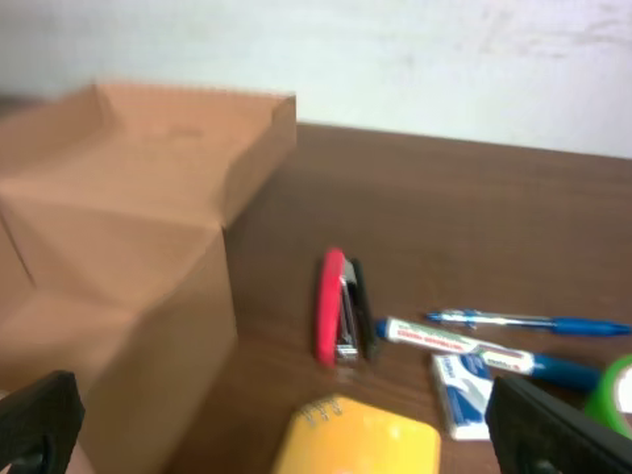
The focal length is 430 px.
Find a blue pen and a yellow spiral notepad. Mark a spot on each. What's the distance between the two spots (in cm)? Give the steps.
Blue pen: pixel (572, 327), depth ≈ 30.1 cm
Yellow spiral notepad: pixel (352, 439), depth ≈ 23.7 cm
Offset in the image plane ≈ 17.4 cm
Depth offset = 30.1 - 23.7 = 6.4 cm
Total distance = sqrt(offset in the image plane^2 + depth offset^2) = sqrt(17.4^2 + 6.4^2) = 18.5 cm
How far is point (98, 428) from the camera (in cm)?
17.6
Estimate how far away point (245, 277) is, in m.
0.369
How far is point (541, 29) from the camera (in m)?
0.481
